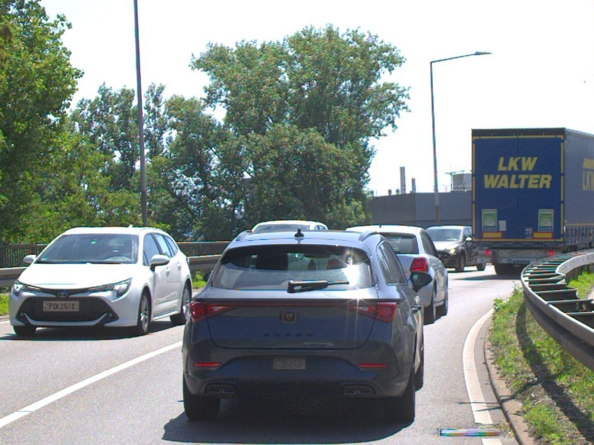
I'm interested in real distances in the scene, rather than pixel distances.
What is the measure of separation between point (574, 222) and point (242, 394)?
35937 millimetres

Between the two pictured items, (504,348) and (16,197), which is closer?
(504,348)

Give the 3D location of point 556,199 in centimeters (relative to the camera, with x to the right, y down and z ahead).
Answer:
(696, -61, 4795)

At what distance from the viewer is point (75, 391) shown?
51.8ft

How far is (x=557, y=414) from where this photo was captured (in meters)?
12.1

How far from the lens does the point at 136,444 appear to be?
1215cm

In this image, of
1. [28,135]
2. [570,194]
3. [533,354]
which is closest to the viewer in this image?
[533,354]

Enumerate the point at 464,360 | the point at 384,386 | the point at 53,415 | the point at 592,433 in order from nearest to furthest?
1. the point at 592,433
2. the point at 384,386
3. the point at 53,415
4. the point at 464,360

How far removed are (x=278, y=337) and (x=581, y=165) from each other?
3656cm

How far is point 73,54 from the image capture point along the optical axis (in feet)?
130

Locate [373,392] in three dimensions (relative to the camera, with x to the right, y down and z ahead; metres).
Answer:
(0.52, 1.16, 12.22)

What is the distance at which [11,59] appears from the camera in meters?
34.3

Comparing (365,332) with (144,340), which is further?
(144,340)

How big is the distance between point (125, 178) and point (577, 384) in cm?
3480

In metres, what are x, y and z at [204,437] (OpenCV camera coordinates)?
(-0.65, 1.50, 12.56)

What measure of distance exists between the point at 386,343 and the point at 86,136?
2951 cm

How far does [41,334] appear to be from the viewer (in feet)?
77.0

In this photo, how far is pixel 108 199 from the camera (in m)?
48.2

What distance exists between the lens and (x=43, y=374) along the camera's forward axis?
1755cm

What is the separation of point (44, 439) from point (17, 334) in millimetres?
11272

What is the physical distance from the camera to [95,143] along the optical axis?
154 ft

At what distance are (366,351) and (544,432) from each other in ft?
4.35

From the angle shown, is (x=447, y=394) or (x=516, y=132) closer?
(x=447, y=394)
